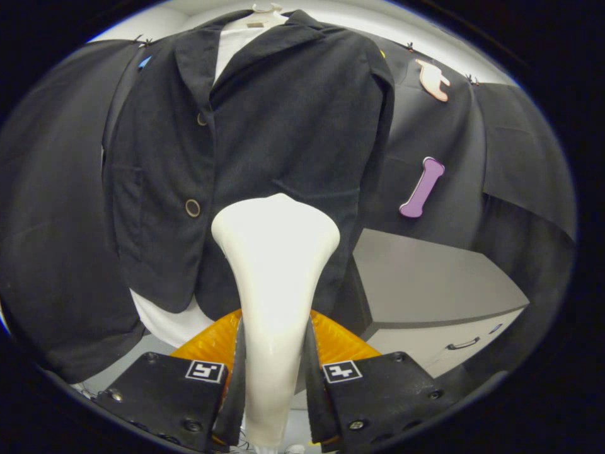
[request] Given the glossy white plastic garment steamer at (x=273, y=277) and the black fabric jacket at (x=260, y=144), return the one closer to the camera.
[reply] glossy white plastic garment steamer
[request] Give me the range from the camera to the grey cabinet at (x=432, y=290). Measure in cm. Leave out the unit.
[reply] 23.8
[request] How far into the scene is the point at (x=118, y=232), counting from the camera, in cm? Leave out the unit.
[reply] 20.1
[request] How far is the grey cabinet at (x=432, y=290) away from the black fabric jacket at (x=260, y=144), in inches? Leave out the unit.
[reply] 12.2
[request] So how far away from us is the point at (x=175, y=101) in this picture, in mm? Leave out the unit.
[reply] 153
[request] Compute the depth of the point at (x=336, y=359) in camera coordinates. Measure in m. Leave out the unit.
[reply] 0.076
